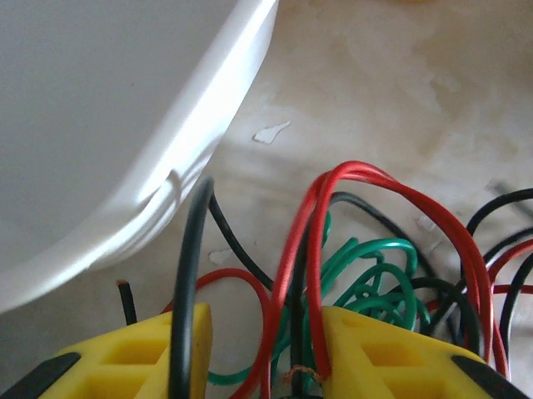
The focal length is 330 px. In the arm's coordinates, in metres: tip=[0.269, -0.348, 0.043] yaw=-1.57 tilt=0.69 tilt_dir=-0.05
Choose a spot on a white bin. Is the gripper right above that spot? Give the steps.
White bin: pixel (122, 91)
Spot straight below the gripper: (260, 312)
Error right in the picture ≈ -0.057 m
Error up in the picture ≈ 0.086 m
Picture right, in the arm's axes = (cos(yaw), sin(yaw)) = (cos(-1.57), sin(-1.57)) = (0.001, -1.000)
Picture up, in the arm's axes = (-sin(yaw), cos(yaw)) = (1.000, 0.001)
Move = error right × picture right + error up × picture up = -0.057 × (0.001, -1.000) + 0.086 × (1.000, 0.001) = (0.086, 0.057) m
Goal = tip + move = (0.269, -0.348) + (0.086, 0.057) = (0.355, -0.291) m
Length of the move = √(0.086² + 0.057²) = 0.103 m
Lined up (within 0.02 m)? 0.103 ≥ 0.02, so no
